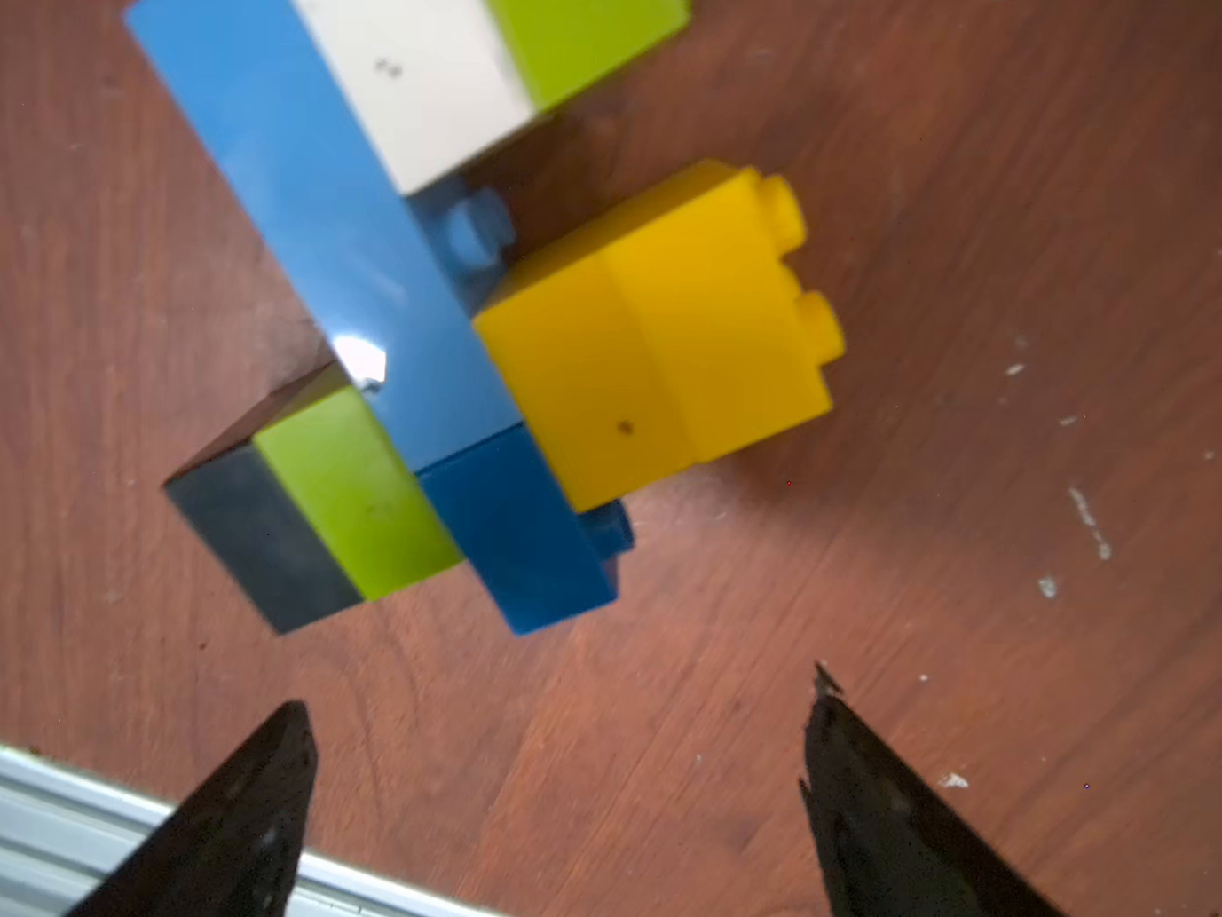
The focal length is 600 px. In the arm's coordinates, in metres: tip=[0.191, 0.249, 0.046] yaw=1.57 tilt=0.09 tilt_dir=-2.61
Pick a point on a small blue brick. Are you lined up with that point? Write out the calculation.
Small blue brick: pixel (524, 526)
Where the gripper would land: (588, 578)
Gap right in the image ≈ -0.008 m
Gap up in the image ≈ 0.034 m
Image right, in the arm's axes = (cos(yaw), sin(yaw)) = (cos(1.57), sin(1.57)) = (0.001, 1.000)
Image up, in the arm's axes = (-sin(yaw), cos(yaw)) = (-1.000, 0.001)
Move = gap right × image right + gap up × image up = -0.008 × (0.001, 1.000) + 0.034 × (-1.000, 0.001) = (-0.034, -0.008) m
New position = tip + move = (0.191, 0.249) + (-0.034, -0.008) = (0.157, 0.241) m
Distance to move = √((-0.034)² + (-0.008)²) = 0.035 m
Lined up (within 0.02 m)? 0.035 ≥ 0.02, so no
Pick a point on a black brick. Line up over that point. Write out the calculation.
Black brick: pixel (257, 535)
Where the gripper would land: (588, 578)
Gap right in the image ≈ -0.051 m
Gap up in the image ≈ 0.030 m
Image right, in the arm's axes = (cos(yaw), sin(yaw)) = (cos(1.57), sin(1.57)) = (0.001, 1.000)
Image up, in the arm's axes = (-sin(yaw), cos(yaw)) = (-1.000, 0.001)
Move = gap right × image right + gap up × image up = -0.051 × (0.001, 1.000) + 0.030 × (-1.000, 0.001) = (-0.030, -0.051) m
New position = tip + move = (0.191, 0.249) + (-0.030, -0.051) = (0.161, 0.198) m
Distance to move = √((-0.030)² + (-0.051)²) = 0.059 m
Lined up before the move (within 0.02 m)? 0.059 ≥ 0.02, so no
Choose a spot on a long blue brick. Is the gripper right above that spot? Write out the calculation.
Long blue brick: pixel (313, 222)
Where the gripper would land: (588, 578)
Gap right in the image ≈ -0.034 m
Gap up in the image ≈ 0.074 m
Image right, in the arm's axes = (cos(yaw), sin(yaw)) = (cos(1.57), sin(1.57)) = (0.001, 1.000)
Image up, in the arm's axes = (-sin(yaw), cos(yaw)) = (-1.000, 0.001)
Move = gap right × image right + gap up × image up = -0.034 × (0.001, 1.000) + 0.074 × (-1.000, 0.001) = (-0.074, -0.034) m
New position = tip + move = (0.191, 0.249) + (-0.074, -0.034) = (0.117, 0.215) m
Distance to move = √((-0.074)² + (-0.034)²) = 0.081 m
Lined up (within 0.02 m)? 0.081 ≥ 0.02, so no
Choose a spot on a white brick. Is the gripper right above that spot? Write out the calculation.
White brick: pixel (406, 29)
Where the gripper would land: (588, 578)
Gap right in the image ≈ -0.020 m
Gap up in the image ≈ 0.094 m
Image right, in the arm's axes = (cos(yaw), sin(yaw)) = (cos(1.57), sin(1.57)) = (0.001, 1.000)
Image up, in the arm's axes = (-sin(yaw), cos(yaw)) = (-1.000, 0.001)
Move = gap right × image right + gap up × image up = -0.020 × (0.001, 1.000) + 0.094 × (-1.000, 0.001) = (-0.094, -0.020) m
New position = tip + move = (0.191, 0.249) + (-0.094, -0.020) = (0.097, 0.229) m
Distance to move = √((-0.094)² + (-0.020)²) = 0.096 m
Lined up (within 0.02 m)? 0.096 ≥ 0.02, so no
